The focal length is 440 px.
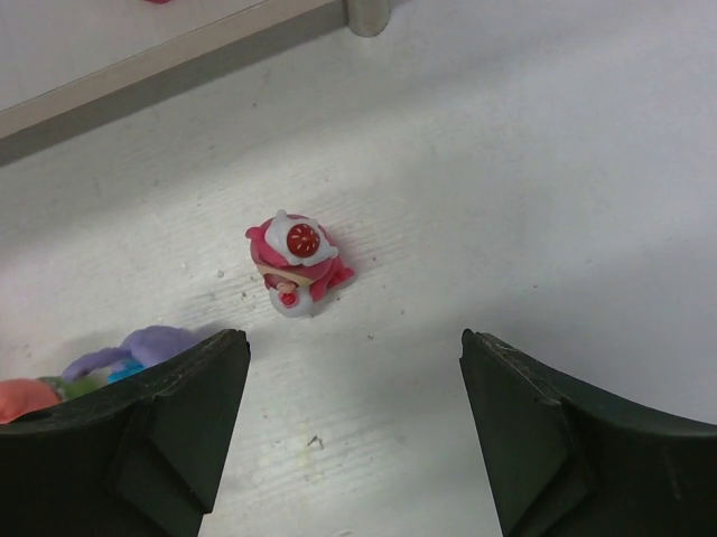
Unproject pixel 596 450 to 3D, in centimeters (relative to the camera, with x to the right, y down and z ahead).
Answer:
(3.7, 2.9, 6.8)

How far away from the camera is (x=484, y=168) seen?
0.741 feet

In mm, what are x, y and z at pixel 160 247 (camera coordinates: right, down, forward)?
(-108, -11, 243)

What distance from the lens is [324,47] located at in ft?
0.78

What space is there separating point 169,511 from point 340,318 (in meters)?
0.14

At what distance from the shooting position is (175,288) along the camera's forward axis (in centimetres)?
24.1

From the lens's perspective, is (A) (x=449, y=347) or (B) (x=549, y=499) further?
(A) (x=449, y=347)

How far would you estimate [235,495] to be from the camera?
0.23 m

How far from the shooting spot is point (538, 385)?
0.09m

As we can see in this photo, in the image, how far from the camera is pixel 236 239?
0.24m

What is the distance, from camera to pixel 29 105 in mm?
189

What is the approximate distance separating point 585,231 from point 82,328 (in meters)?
0.28

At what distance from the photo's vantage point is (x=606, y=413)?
76mm

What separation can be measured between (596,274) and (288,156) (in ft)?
0.56

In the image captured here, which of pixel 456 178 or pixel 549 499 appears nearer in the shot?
pixel 549 499

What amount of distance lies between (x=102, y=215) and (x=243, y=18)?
0.456 ft

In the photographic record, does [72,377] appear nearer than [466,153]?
Yes

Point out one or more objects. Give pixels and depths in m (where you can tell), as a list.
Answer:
- red-pink round toy (294,260): 0.176 m
- leg (368,13)
- bunny (146,345): 0.171 m
